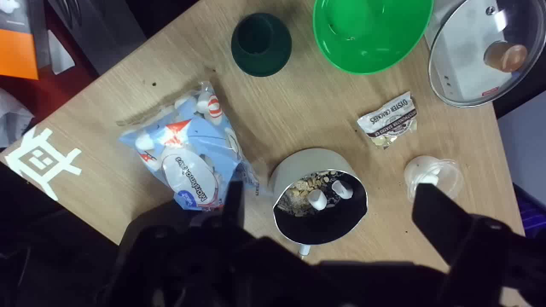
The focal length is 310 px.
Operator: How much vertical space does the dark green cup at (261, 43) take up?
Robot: 6.7 centimetres
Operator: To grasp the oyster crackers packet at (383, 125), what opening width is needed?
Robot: 9.3 centimetres
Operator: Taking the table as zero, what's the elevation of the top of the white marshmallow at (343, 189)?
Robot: 4.1 centimetres
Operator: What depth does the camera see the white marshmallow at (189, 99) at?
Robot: 44.3 centimetres
